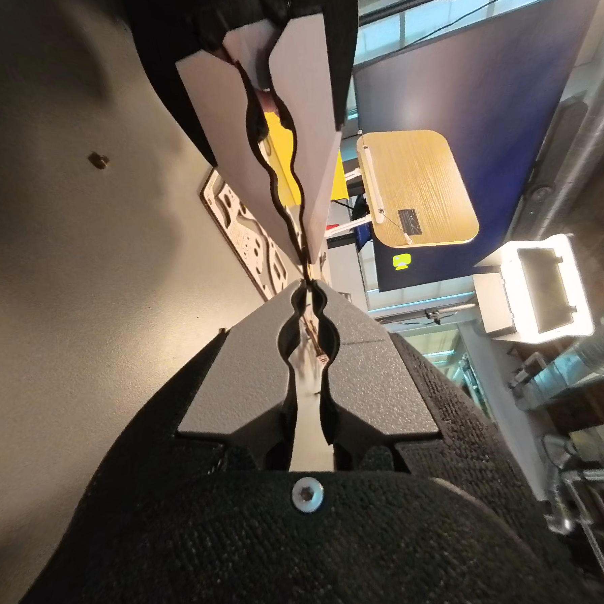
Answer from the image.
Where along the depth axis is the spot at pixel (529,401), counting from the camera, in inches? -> 149.2 inches
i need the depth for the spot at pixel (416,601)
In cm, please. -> 3.7 centimetres
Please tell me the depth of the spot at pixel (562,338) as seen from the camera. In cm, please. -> 351.1 centimetres
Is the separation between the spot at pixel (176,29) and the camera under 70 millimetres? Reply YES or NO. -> NO
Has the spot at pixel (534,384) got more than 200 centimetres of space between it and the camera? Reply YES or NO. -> YES
